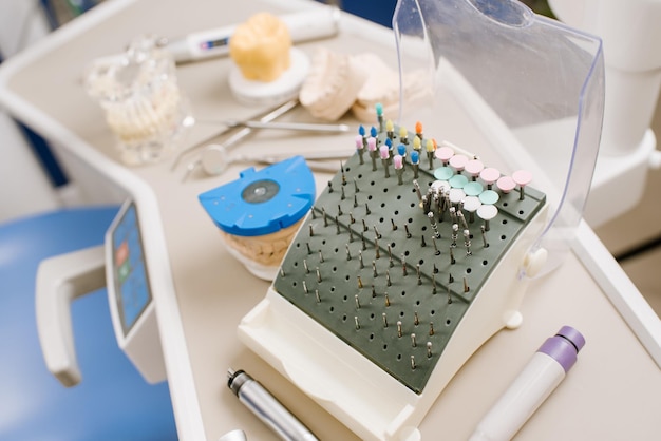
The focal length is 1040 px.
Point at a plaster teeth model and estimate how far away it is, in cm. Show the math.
Position in the image: (332, 84)
Edge pixels: (315, 116), (347, 55)
Size in the image = √((347 − 315)² + (116 − 55)²) = 69 px
Actual size ≈ 5.9 cm
Distance from the camera = focal length × actual size / size in the image = 1040 × 5.9 / 69 = 88.9 cm
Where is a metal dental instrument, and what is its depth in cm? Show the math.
Position in the image: (281, 126)
Edge pixels: (196, 121), (347, 129)
Size in the image = √((347 − 196)² + (129 − 121)²) = 151 px
Actual size ≈ 13.0 cm
Distance from the camera = focal length × actual size / size in the image = 1040 × 13.0 / 151 = 89.5 cm
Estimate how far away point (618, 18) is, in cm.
79.2
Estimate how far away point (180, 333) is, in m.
0.77
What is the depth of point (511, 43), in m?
0.76
